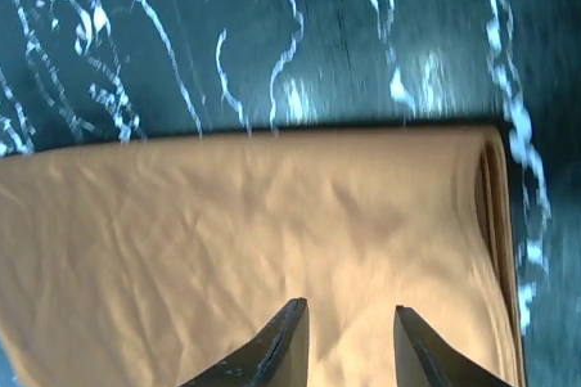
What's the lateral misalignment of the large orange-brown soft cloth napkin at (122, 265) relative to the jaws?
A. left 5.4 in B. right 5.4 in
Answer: A
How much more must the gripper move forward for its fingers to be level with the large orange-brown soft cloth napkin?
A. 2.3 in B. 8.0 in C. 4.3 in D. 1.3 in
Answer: C
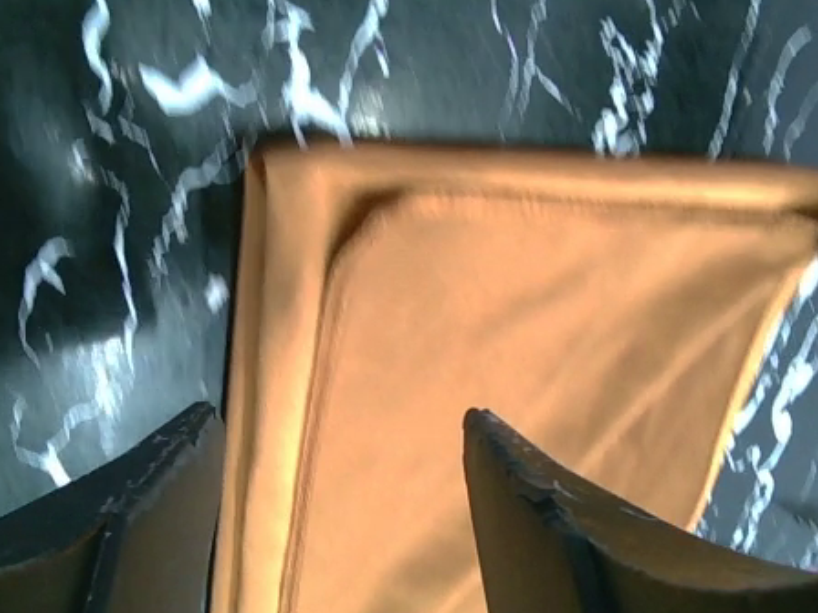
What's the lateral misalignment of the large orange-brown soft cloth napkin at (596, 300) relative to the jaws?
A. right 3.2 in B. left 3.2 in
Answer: A
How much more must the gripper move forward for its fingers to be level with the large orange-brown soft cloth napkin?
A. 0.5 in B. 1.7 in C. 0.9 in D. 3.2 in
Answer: D
